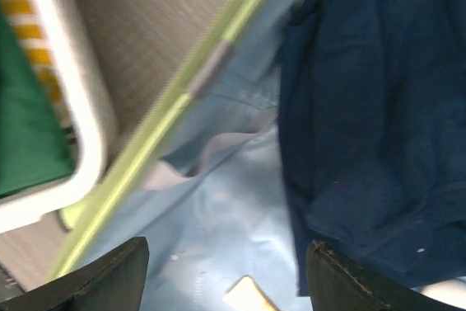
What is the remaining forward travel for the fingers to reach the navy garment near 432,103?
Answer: roughly 10.9 centimetres
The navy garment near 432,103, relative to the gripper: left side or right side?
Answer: right
